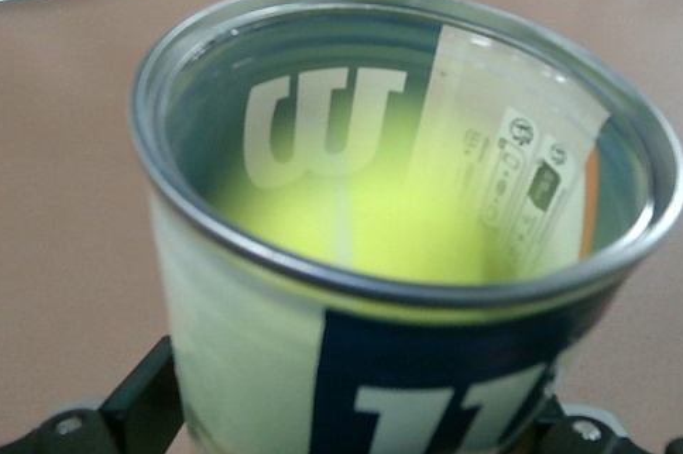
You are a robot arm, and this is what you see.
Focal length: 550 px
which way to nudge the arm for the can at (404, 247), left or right right
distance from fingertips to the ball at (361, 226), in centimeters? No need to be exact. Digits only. 5
